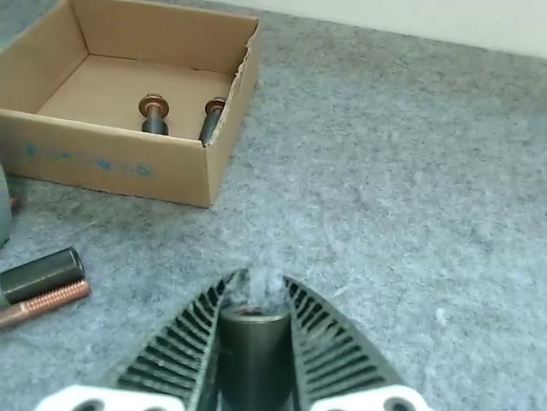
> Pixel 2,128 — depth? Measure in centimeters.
Approx. 21.0 cm.
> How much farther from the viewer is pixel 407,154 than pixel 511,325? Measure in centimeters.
Approx. 8.0 cm.
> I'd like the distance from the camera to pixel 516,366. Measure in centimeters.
Approx. 18.6 cm.
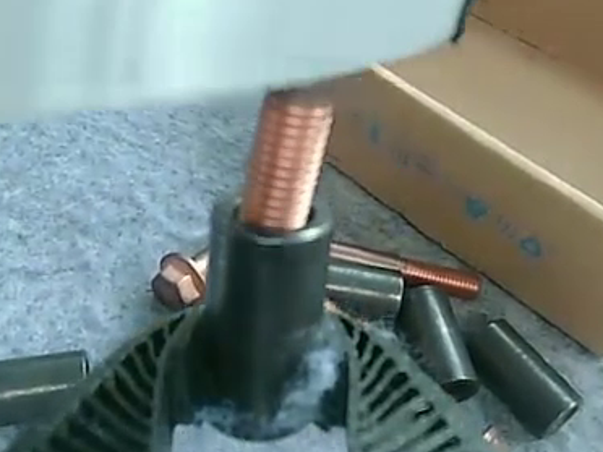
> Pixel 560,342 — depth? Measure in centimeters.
Approx. 24.6 cm.
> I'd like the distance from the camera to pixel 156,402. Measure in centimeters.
Approx. 10.0 cm.
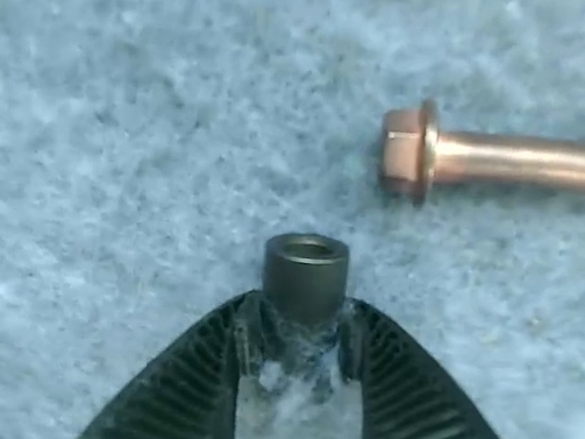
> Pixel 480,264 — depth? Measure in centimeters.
Approx. 10.4 cm.
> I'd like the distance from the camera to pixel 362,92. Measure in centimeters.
Approx. 9.9 cm.
